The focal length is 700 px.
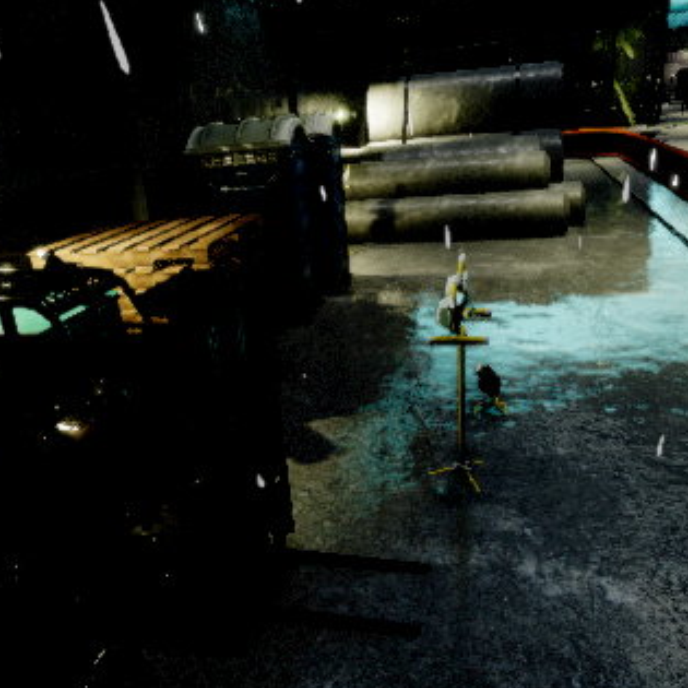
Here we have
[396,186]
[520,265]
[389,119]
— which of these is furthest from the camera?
[389,119]

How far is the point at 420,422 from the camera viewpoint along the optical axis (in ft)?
23.4

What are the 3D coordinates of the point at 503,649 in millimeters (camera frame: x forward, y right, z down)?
(4092, 936, 1819)

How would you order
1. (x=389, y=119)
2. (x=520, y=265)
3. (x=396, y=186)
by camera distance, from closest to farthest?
(x=520, y=265) < (x=396, y=186) < (x=389, y=119)

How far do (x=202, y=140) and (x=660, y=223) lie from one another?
432 inches

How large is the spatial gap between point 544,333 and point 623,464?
12.0 ft

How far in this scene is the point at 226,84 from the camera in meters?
13.0

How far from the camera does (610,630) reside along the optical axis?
13.8 feet

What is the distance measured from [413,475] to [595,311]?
17.7ft

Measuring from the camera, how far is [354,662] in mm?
4055

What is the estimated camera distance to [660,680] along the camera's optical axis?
3.82m

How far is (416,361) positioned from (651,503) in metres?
3.83

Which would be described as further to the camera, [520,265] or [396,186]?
[396,186]

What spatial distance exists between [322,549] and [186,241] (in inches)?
135

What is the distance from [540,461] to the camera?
6.21 meters

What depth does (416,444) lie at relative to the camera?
6.69 metres

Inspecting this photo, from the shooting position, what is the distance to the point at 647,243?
14331 mm

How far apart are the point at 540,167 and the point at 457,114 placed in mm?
5844

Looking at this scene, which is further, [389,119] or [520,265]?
[389,119]

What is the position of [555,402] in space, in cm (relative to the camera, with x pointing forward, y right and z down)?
(737, 220, 64)

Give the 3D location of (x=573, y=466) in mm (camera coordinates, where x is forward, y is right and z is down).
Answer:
(6098, 1975, 1076)

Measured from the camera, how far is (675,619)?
426 cm
